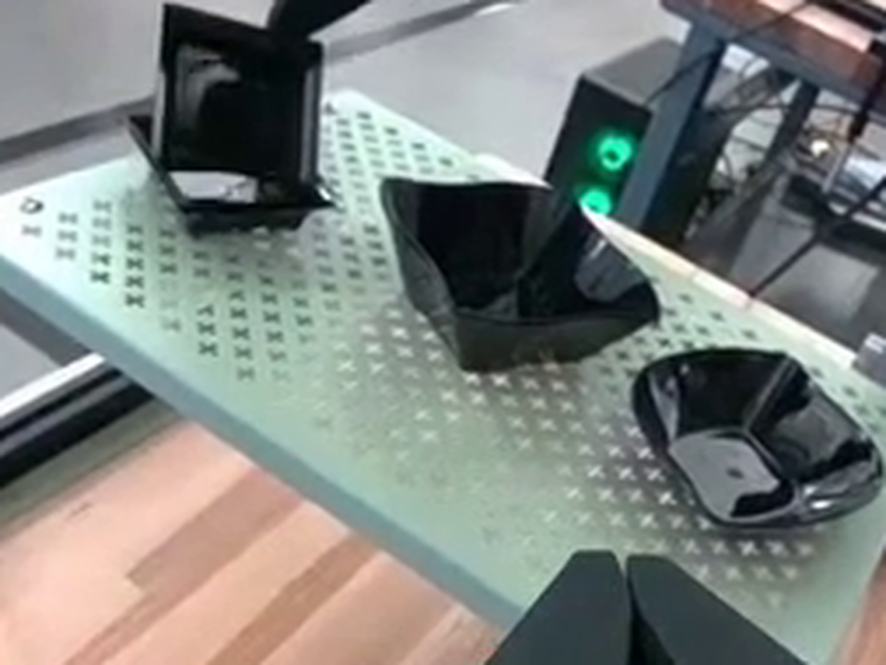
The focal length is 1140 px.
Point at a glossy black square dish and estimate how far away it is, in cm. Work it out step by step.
Location: (761, 446)
Edges: (671, 358), (830, 516)
Span in the image = sqrt((830 - 671)^2 + (516 - 358)^2) = 224 px
True span ≈ 7.7 cm
Depth = focal length * true span / span in the image = 1140 * 7.7 / 224 = 39.2 cm
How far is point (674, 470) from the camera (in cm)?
38.3
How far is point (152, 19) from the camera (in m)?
3.079
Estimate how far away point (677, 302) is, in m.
0.485
